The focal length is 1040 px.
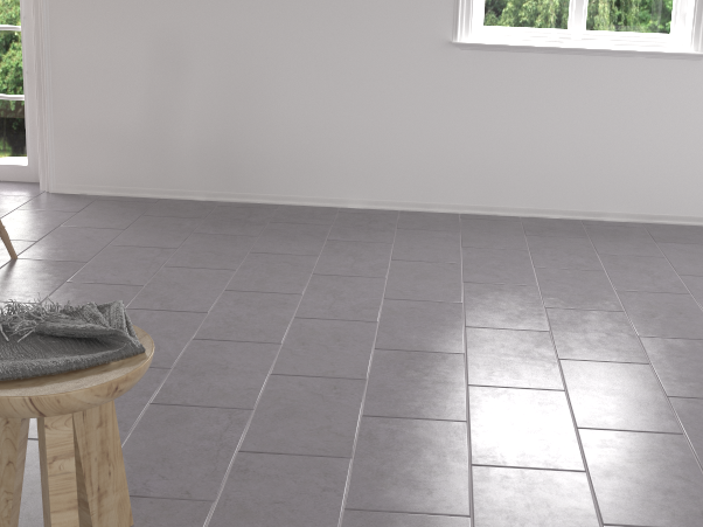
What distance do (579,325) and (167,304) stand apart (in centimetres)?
149

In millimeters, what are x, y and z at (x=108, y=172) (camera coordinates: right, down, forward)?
(-1235, -465, 5312)

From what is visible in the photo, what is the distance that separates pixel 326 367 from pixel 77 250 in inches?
62.8

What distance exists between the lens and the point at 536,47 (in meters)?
4.88

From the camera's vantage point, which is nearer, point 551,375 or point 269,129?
point 551,375

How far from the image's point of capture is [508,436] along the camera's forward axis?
9.41 ft

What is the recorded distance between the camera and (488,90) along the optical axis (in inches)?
197

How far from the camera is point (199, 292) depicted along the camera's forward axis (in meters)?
3.94

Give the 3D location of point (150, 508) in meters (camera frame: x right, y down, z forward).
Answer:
(-0.47, 0.57, 2.48)

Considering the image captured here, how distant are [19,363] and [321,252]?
8.20ft

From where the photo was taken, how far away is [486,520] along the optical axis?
2455 millimetres

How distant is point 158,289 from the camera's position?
156 inches

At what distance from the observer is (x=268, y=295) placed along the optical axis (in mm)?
3939

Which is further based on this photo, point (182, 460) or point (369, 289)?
point (369, 289)

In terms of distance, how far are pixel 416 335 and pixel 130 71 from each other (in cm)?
238

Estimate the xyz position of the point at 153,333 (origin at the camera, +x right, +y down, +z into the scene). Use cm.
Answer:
(-66, 23, 354)

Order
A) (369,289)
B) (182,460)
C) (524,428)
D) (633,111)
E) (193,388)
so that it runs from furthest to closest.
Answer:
1. (633,111)
2. (369,289)
3. (193,388)
4. (524,428)
5. (182,460)

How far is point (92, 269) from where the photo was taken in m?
4.18

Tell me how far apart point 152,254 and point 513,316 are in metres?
1.57

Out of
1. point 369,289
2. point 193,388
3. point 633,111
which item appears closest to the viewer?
point 193,388

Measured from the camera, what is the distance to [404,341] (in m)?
3.52

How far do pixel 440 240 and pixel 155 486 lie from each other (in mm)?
2404
